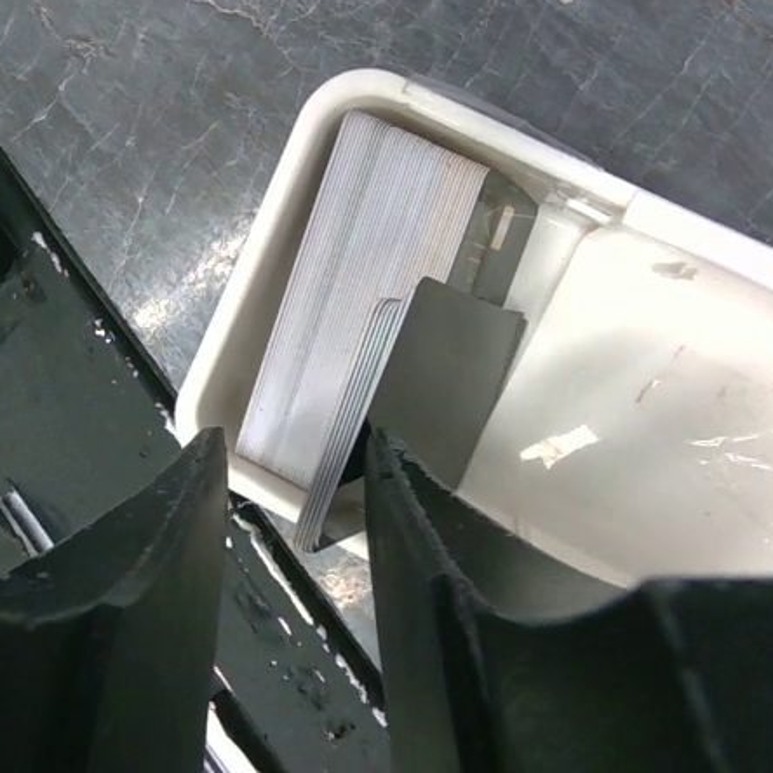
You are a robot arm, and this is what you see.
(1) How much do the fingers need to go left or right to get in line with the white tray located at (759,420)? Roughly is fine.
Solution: Right by 13cm
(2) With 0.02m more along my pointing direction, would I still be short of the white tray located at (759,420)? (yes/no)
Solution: Yes
